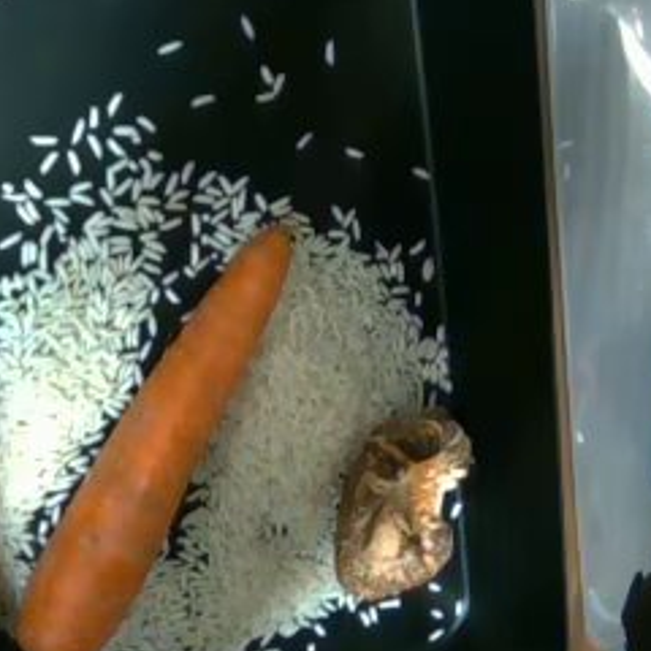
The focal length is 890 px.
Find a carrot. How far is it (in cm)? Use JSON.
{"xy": [90, 570], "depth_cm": 23.0}
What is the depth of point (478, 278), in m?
0.280
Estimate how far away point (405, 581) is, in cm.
28.0
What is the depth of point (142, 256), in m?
0.245
